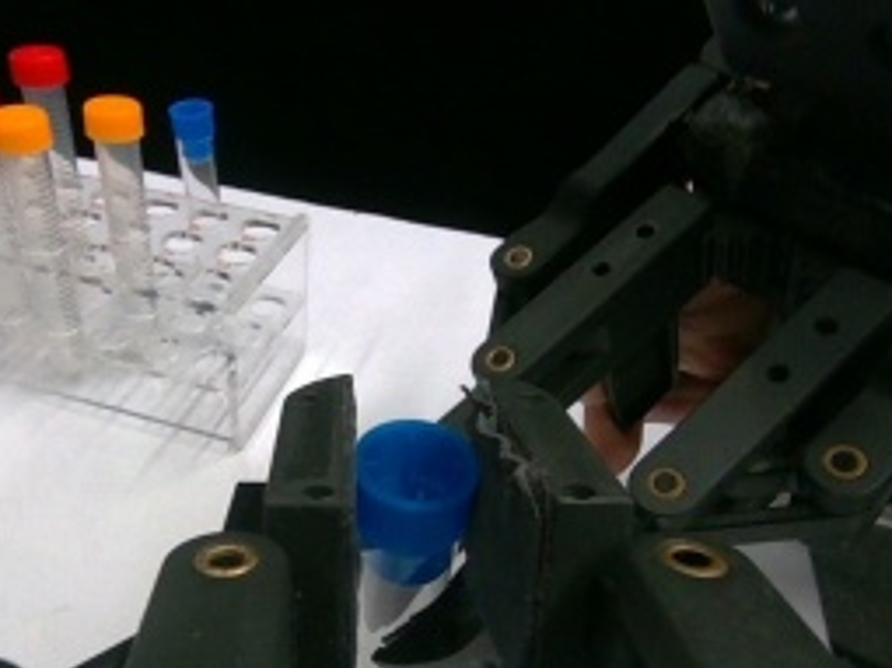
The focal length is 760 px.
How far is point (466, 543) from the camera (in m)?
0.11
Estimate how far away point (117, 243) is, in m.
0.31
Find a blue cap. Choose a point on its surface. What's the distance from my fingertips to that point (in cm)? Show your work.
Where the fingertips would meet: at (407, 468), depth ≈ 11.4 cm
Blue cap: at (418, 459), depth ≈ 10.3 cm
Forward = object depth - fingertip depth = 10.3 - 11.4 = -1.1 cm
Right of the fingertips ≈ 0.1 cm
Down from the fingertips ≈ -0.2 cm
Distance = sqrt(forward^2 + right^2 + down^2) = sqrt((-1.1)^2 + 0.1^2 + (-0.2)^2) = 1.1 cm
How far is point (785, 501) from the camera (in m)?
0.11
